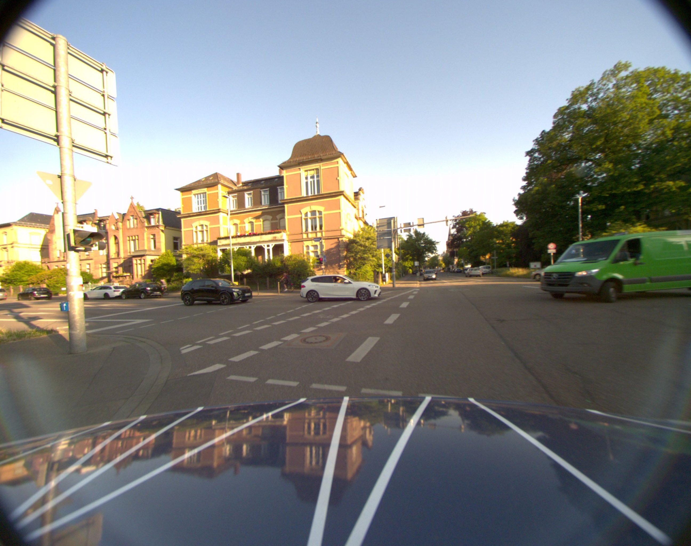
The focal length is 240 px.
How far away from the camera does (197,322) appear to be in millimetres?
9373

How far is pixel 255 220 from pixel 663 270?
1363 inches

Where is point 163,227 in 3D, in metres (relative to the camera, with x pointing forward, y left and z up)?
(37.94, 28.70, 7.57)

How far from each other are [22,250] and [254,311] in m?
69.8

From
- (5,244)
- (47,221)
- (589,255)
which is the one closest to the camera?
(47,221)

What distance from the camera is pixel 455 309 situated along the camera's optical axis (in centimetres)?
930

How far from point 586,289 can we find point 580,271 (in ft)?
2.21

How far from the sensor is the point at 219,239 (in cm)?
3213

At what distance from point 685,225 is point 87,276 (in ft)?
292

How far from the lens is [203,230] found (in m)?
33.7

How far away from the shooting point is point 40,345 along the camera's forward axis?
6673mm

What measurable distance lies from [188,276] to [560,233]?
57.1 m

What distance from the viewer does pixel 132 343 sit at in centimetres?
690

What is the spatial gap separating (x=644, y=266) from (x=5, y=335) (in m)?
21.5

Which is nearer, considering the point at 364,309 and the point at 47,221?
the point at 47,221

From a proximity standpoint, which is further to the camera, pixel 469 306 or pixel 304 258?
pixel 304 258

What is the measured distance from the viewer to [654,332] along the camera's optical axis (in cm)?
520

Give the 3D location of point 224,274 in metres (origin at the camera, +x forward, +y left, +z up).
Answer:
(32.22, 16.26, 0.15)

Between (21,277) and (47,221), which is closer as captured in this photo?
(47,221)

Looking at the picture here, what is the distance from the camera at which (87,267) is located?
42.4 m

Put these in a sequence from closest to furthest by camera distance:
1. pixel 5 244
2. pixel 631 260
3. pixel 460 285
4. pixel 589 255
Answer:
pixel 631 260, pixel 589 255, pixel 460 285, pixel 5 244

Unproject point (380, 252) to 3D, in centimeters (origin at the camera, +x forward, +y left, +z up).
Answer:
(2639, -363, 254)

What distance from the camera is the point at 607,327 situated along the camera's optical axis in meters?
5.84
